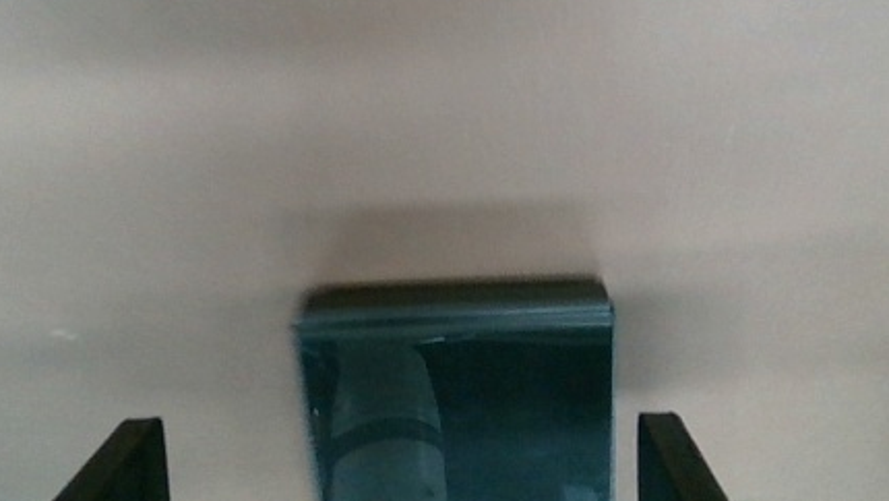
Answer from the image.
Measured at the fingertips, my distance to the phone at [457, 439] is 2.9 cm.
